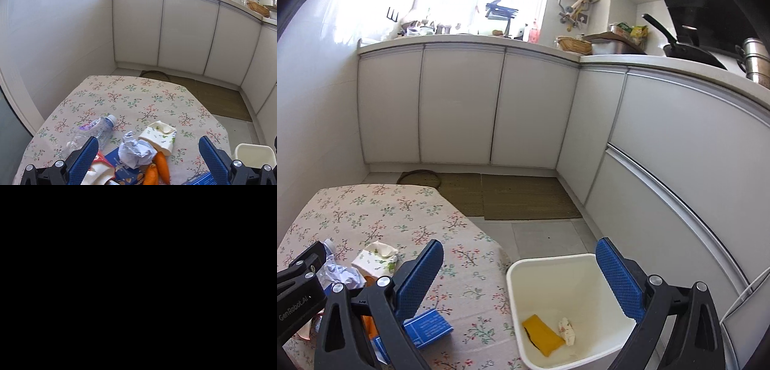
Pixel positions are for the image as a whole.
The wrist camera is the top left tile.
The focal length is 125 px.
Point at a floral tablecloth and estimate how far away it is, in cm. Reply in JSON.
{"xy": [128, 96], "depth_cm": 42.9}
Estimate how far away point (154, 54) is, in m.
0.961
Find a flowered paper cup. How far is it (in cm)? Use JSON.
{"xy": [159, 137], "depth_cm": 29.3}
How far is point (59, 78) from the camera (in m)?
0.508
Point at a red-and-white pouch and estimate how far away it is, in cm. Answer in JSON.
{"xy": [94, 179], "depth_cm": 16.1}
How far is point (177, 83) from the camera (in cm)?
99.8
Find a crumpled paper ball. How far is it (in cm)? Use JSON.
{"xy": [135, 151], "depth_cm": 21.1}
